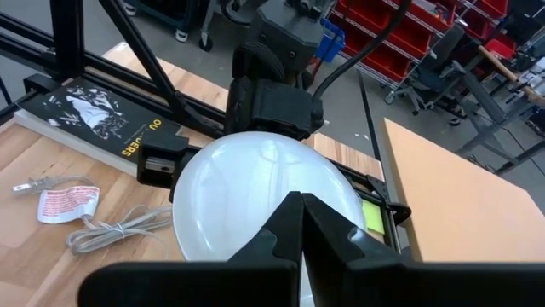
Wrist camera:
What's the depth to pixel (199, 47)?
83.3 in.
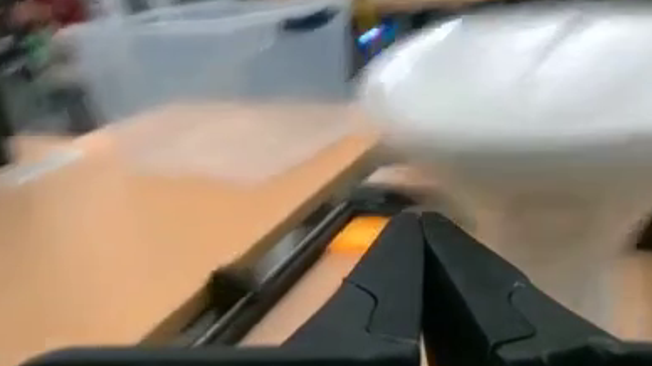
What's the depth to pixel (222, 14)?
40.1 in.
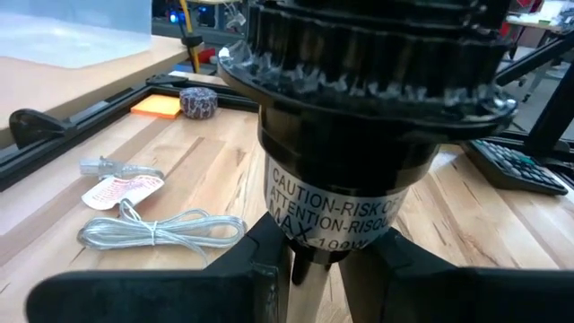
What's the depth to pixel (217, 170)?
12.7 in.
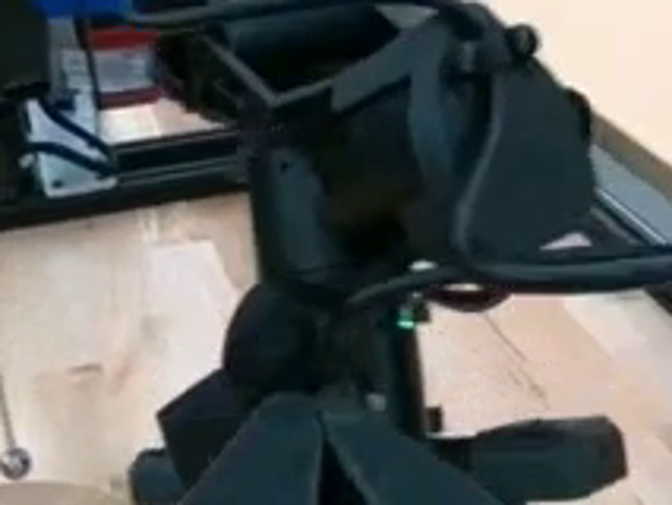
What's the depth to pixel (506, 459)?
12.9 in.
